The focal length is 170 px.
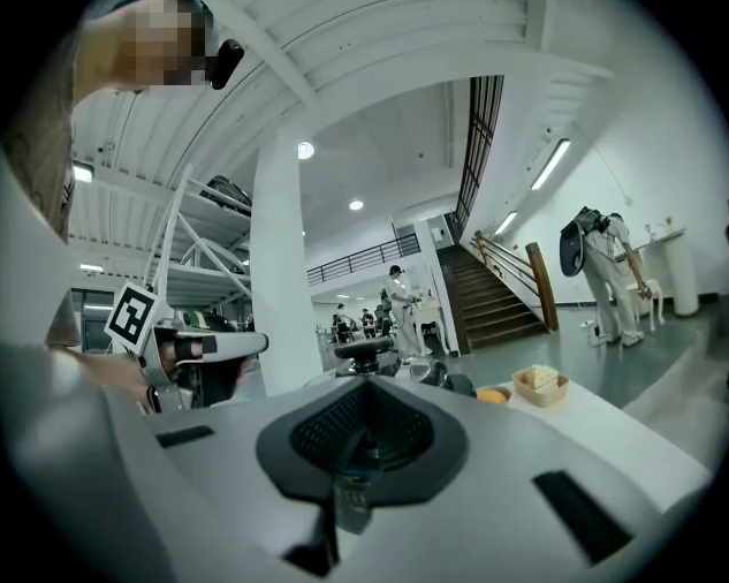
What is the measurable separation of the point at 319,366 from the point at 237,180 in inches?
76.43

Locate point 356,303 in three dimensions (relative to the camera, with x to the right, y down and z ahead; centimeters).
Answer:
(-36.5, 54.6, 779.4)

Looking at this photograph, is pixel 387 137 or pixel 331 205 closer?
pixel 387 137

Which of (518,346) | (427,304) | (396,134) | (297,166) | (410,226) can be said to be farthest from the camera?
(410,226)

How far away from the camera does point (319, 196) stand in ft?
19.073

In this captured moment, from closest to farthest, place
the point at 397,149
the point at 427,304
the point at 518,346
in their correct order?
the point at 518,346 → the point at 427,304 → the point at 397,149

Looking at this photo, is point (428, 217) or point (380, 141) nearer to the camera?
point (380, 141)

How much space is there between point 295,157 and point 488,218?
4.465 metres

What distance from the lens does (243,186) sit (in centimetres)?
147.0

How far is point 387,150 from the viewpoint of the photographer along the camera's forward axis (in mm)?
4494

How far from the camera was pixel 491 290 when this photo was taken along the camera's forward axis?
116.30 inches

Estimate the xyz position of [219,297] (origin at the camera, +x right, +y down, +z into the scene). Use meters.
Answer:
(-1.172, 0.054, 1.167)

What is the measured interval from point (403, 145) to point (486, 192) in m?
3.288

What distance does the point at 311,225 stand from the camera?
271.81 inches

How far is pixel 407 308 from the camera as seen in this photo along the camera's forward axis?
9.240 ft

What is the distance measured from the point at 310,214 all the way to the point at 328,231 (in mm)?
1211

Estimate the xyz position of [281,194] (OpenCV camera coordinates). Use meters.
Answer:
(-0.528, -0.617, 0.956)

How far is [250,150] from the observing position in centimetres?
113.6

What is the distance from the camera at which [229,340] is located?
14.8cm

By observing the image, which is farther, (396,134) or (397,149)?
(397,149)

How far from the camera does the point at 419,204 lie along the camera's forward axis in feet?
21.904

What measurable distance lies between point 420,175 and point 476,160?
3479mm

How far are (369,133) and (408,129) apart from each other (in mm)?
1142
